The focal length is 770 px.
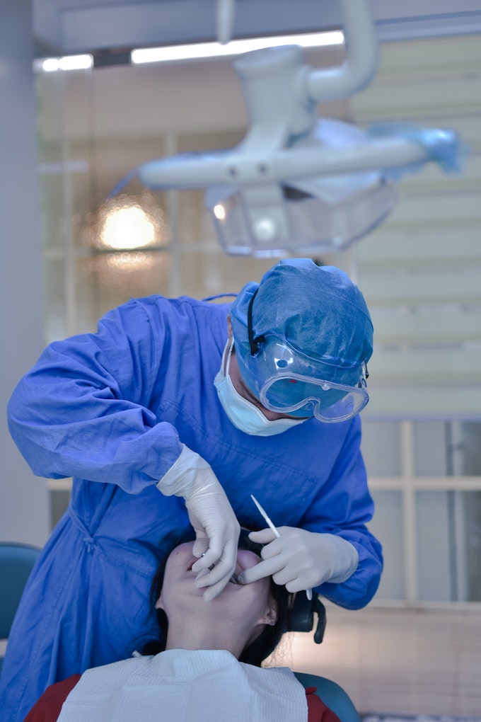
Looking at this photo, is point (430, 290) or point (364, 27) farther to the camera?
point (430, 290)

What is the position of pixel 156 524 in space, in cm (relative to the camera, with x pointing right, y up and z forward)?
(-15, -30, 142)

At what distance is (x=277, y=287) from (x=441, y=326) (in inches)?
73.8

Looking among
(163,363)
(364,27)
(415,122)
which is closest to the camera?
(364,27)

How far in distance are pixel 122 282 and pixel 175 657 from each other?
2006 millimetres

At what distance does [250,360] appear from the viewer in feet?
4.18

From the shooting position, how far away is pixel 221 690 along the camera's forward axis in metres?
1.33

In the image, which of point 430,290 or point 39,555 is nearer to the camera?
point 39,555

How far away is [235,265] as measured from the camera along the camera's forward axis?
317 cm

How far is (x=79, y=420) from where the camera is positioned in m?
1.21

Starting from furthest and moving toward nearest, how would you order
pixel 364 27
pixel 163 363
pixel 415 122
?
pixel 415 122, pixel 163 363, pixel 364 27

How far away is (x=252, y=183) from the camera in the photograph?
4.42 ft

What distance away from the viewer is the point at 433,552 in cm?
310

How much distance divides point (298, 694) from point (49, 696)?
0.43 m

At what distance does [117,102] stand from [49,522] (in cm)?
171

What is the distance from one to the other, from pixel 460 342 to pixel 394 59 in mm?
1104

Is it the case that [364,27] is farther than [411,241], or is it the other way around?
[411,241]

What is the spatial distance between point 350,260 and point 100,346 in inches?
74.6

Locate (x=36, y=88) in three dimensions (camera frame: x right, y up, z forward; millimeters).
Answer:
(-787, 1051, 2973)

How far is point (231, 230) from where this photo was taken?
1614 mm

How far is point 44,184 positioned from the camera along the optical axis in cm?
310

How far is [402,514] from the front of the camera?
10.3 ft

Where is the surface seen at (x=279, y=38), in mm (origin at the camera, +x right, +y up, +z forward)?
(139, 1165, 2789)
